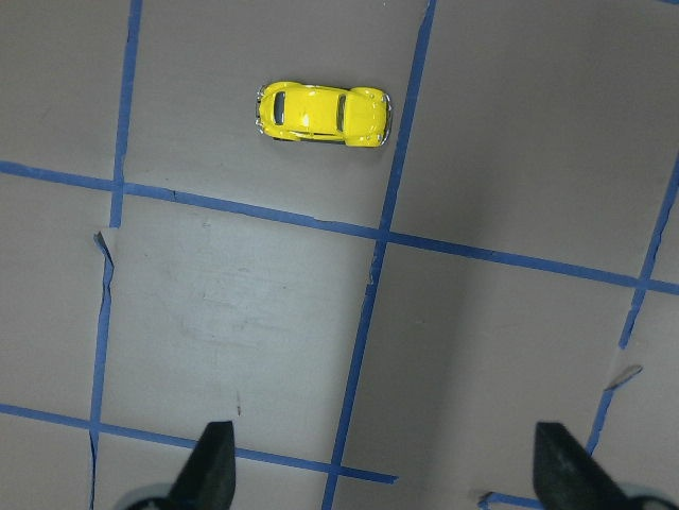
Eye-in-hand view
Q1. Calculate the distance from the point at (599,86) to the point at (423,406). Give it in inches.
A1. 12.9 inches

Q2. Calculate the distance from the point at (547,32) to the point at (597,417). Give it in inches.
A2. 14.1 inches

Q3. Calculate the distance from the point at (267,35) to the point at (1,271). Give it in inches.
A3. 12.9 inches

